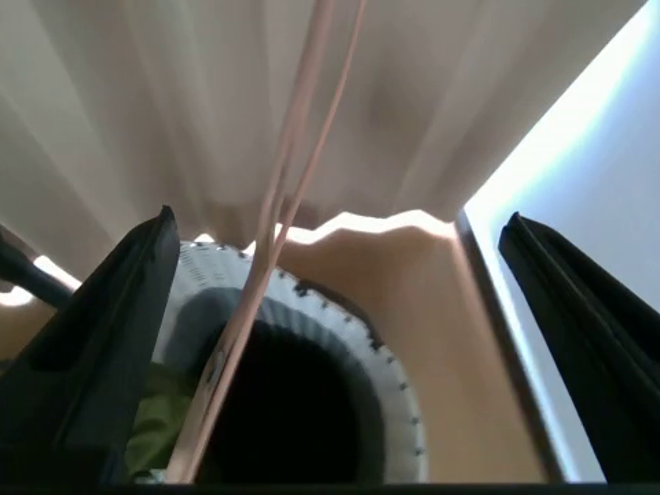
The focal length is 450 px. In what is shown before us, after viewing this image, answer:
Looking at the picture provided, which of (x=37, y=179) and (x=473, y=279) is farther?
(x=473, y=279)

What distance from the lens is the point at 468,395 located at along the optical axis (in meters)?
1.036

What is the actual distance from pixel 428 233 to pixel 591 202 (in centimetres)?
42.9

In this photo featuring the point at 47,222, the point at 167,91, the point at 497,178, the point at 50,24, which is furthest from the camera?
the point at 497,178

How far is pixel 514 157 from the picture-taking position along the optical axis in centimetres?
93.4

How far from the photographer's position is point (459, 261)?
114.8cm

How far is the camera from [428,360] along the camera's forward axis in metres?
1.048

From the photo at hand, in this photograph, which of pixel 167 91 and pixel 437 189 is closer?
pixel 167 91

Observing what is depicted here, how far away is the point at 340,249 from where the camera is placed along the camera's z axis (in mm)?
1094

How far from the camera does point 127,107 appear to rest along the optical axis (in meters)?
0.609

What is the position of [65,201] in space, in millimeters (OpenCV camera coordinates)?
(-474, -83, 777)

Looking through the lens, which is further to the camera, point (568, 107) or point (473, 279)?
point (473, 279)

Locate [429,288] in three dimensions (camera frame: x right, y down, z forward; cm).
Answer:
(24.4, 10.0, 110.9)

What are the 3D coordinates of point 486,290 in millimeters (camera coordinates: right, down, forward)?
(387, 108, 1126)

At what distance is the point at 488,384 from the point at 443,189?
469mm

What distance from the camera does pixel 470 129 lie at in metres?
0.870

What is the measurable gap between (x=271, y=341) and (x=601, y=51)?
72.3 cm

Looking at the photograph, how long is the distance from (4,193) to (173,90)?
345mm

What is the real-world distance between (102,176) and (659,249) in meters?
0.891

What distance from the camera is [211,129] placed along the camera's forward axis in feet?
2.372

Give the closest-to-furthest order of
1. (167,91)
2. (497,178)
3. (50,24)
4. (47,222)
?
(50,24) < (167,91) < (47,222) < (497,178)

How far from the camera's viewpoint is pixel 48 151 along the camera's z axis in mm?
640

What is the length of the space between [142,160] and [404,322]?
0.677 meters
